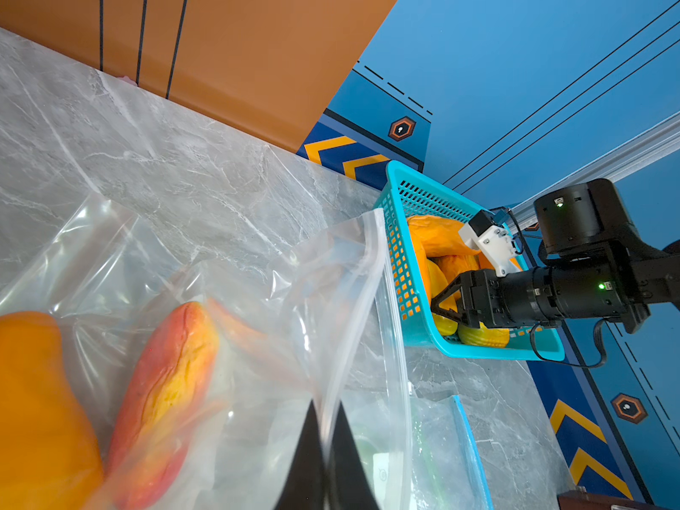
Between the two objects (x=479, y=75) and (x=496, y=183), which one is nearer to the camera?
(x=479, y=75)

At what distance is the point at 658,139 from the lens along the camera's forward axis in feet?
1.875

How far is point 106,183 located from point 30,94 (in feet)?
0.352

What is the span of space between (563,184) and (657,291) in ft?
1.719

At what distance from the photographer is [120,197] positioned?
10.75 inches

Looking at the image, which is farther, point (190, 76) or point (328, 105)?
point (328, 105)

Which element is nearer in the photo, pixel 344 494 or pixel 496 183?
pixel 344 494

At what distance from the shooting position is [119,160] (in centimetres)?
28.7

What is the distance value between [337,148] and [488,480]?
0.525m

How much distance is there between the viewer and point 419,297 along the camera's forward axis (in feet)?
1.048

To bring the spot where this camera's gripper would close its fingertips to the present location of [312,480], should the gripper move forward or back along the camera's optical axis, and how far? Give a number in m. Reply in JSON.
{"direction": "back", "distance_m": 0.033}

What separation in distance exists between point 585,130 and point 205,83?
670mm

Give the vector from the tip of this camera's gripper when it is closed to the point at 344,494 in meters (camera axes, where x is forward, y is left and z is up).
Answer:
(-0.036, -0.005, 0.003)

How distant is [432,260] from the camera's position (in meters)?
0.526

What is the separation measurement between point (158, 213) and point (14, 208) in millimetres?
103

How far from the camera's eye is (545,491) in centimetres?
48.0

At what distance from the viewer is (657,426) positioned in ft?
1.755

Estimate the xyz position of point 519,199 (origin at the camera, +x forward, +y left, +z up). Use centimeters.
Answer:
(72.2, -44.1, 13.0)

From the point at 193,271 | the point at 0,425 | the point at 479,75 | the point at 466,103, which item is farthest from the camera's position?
the point at 466,103

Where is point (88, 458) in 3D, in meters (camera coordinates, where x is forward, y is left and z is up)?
(0.154, 0.140, -0.106)

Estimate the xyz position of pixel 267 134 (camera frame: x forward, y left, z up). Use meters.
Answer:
(0.455, 0.119, 0.183)

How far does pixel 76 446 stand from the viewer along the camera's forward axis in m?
0.152

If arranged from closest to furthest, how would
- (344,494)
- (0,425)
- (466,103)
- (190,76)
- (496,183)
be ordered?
(344,494)
(0,425)
(190,76)
(466,103)
(496,183)

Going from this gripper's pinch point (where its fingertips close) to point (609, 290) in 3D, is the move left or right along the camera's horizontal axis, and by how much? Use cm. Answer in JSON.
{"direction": "right", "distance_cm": 25.1}

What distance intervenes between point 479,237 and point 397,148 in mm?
224

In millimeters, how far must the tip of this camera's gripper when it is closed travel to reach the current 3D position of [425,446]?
347

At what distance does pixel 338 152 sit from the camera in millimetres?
510
